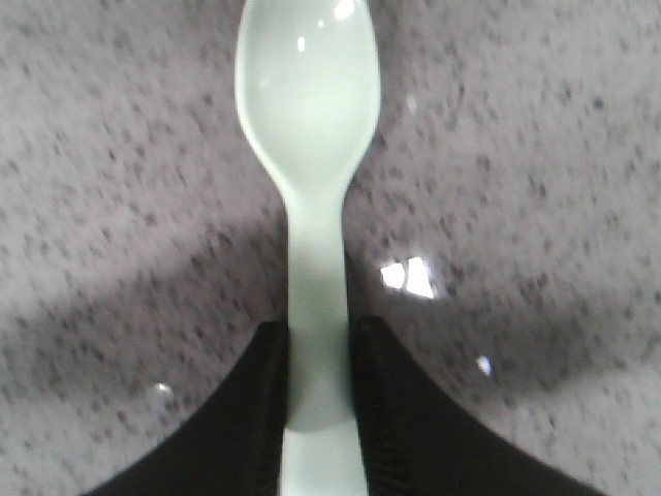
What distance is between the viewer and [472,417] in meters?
0.078

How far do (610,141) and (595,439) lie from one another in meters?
0.085

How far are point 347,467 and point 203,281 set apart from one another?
71 millimetres

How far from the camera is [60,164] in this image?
13.8cm

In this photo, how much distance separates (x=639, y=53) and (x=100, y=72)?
5.75 inches

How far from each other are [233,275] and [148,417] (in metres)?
0.047

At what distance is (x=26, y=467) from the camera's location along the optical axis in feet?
0.471

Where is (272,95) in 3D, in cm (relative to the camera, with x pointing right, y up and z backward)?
(-1.1, 3.0, -12.0)

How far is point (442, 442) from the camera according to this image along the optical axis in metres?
0.071

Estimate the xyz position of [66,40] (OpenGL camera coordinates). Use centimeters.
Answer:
(-6.6, 4.9, -13.7)

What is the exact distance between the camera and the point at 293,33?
0.118m

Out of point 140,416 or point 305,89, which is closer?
point 305,89

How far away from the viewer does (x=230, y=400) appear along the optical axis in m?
0.081

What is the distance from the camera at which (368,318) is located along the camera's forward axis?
0.113m

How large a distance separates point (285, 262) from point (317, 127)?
0.135 feet

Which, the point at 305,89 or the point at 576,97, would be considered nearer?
the point at 305,89

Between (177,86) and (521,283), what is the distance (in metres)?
0.108

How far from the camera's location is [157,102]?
0.137m

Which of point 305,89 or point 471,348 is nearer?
point 305,89

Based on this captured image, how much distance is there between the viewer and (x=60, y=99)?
0.451 feet

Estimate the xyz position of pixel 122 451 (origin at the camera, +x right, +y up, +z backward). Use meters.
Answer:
(-0.054, -0.063, -0.144)
